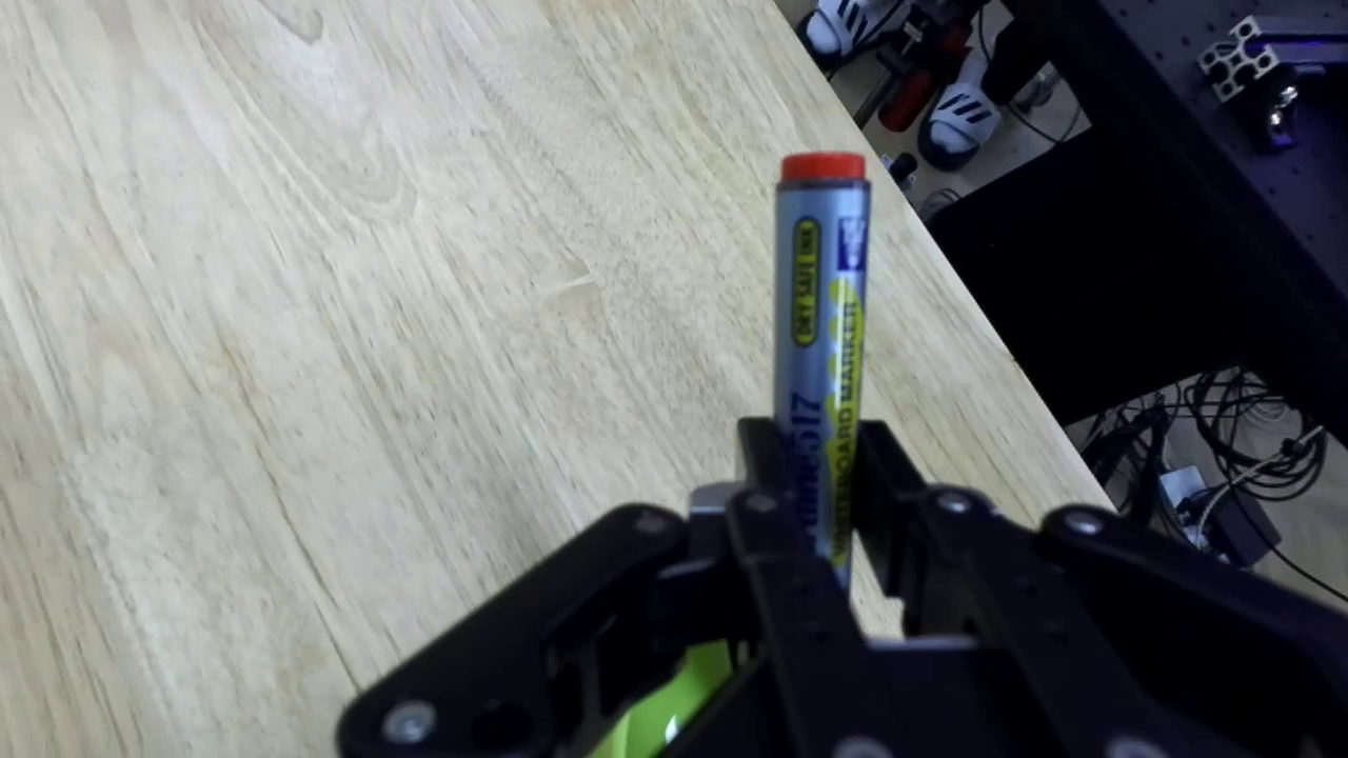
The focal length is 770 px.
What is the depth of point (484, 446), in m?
0.30
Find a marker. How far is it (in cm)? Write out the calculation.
Pixel: (820, 316)
Edges: (775, 366), (861, 370)
Apparent size = √((861 − 775)² + (370 − 366)²) = 86 px
Physical size ≈ 1.7 cm
Distance from the camera = focal length × physical size ÷ apparent size = 770 × 1.7 ÷ 86 = 15.2 cm
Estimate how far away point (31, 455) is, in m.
0.25
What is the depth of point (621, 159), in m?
0.37
